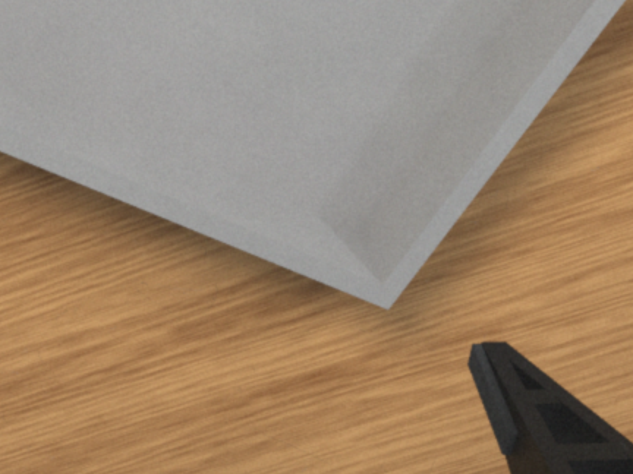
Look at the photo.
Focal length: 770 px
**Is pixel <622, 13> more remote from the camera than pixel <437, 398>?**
No.

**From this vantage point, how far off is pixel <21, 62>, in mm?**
I'd say 238 mm.

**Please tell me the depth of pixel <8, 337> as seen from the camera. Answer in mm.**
295 mm from the camera.

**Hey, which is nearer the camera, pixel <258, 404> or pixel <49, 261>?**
Closer: pixel <49, 261>

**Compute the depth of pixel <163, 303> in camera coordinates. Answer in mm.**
The depth is 299 mm.

